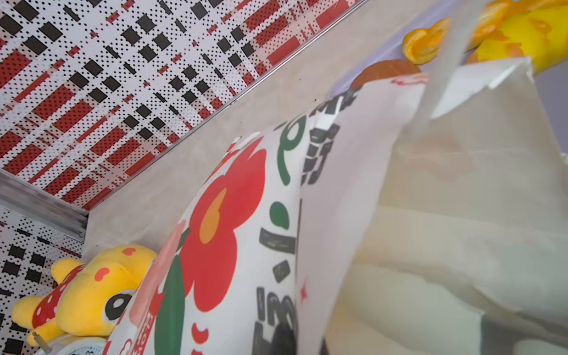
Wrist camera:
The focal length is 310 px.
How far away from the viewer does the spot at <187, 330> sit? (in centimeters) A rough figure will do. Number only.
13
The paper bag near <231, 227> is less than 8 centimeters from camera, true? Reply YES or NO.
NO.
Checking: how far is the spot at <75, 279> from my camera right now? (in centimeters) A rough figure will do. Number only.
37
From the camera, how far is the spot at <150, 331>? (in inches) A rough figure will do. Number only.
6
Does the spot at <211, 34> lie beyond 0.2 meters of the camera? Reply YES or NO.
YES.
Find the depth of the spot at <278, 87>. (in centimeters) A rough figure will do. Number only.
52
